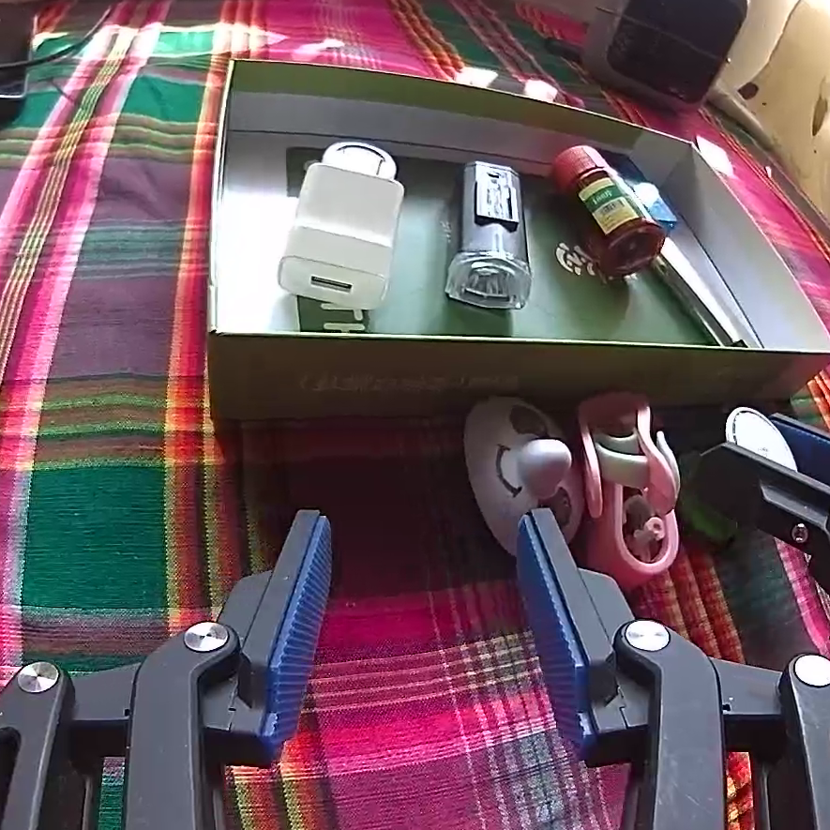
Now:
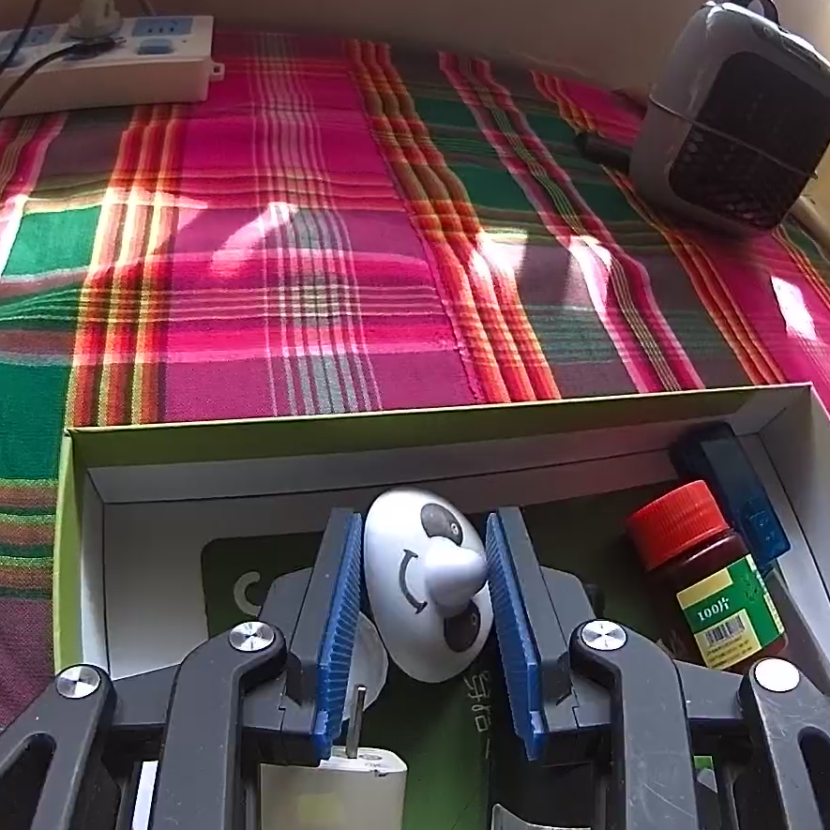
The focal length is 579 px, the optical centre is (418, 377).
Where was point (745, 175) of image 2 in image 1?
[667, 57]
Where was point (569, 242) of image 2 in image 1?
[526, 81]
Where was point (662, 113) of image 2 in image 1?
[601, 13]
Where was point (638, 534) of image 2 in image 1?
[554, 172]
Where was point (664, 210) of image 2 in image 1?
[608, 85]
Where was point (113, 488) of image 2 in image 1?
[236, 115]
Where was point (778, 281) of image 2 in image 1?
[704, 140]
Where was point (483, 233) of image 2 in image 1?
[465, 68]
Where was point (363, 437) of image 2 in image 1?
[386, 89]
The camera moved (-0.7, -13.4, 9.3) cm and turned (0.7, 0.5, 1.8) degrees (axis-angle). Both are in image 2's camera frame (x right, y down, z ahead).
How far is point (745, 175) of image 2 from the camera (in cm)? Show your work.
In image 1: (667, 57)
Lens distortion: too large to triangulate
Depth ≈ 28.2 cm
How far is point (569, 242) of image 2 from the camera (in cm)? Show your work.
In image 1: (526, 81)
Lens distortion: too large to triangulate
Depth ≈ 25.9 cm
